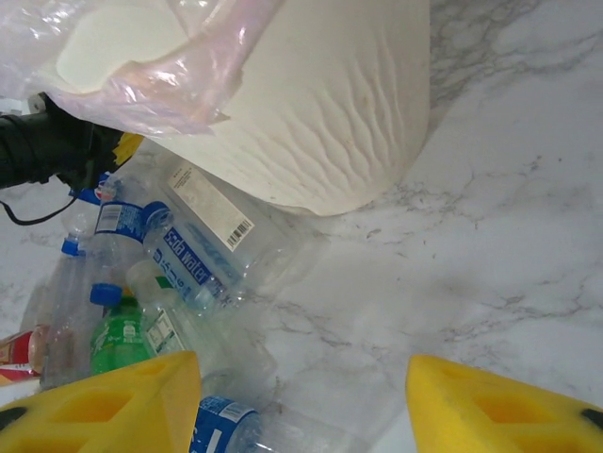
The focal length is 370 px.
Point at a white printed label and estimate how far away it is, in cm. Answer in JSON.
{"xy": [222, 217], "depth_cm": 36.1}
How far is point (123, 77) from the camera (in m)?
0.146
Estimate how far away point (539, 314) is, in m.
0.289
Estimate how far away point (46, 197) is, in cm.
57.5
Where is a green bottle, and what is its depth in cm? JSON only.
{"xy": [118, 344], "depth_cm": 36.8}
